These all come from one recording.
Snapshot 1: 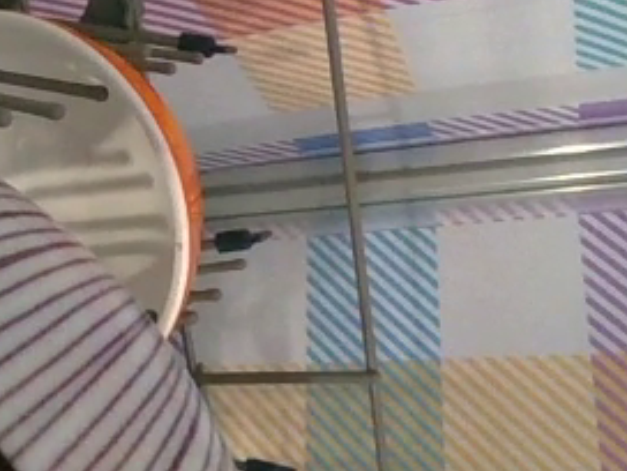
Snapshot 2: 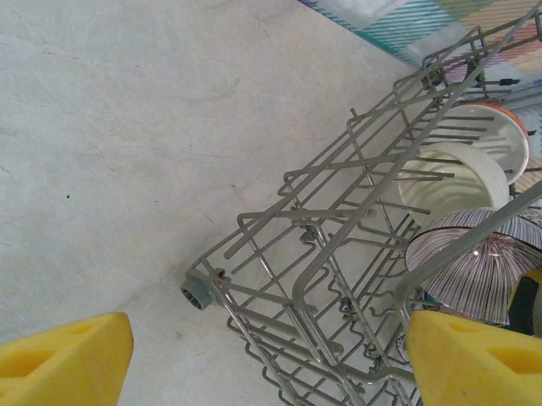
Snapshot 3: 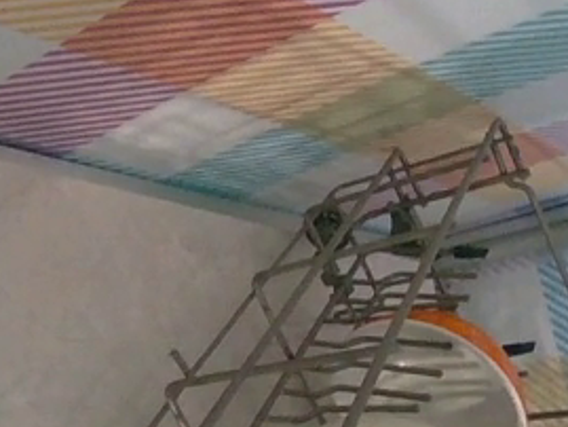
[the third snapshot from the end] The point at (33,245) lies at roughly 66 millimeters from the camera.
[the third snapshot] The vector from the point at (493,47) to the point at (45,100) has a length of 232 millimeters.
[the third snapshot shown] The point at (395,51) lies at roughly 434 millimeters from the camera.
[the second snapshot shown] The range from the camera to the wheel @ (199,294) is 253 millimeters.
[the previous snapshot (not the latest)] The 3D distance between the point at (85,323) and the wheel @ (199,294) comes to 176 millimeters.
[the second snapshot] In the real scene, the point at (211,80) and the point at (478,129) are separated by 330 millimeters, point to point.
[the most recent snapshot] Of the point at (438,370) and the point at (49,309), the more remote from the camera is the point at (438,370).
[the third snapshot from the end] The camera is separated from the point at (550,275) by 582 millimeters.
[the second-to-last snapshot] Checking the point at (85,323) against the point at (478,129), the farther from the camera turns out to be the point at (478,129).
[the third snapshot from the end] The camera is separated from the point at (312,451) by 586 millimeters.
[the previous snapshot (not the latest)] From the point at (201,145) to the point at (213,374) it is 202 millimeters.
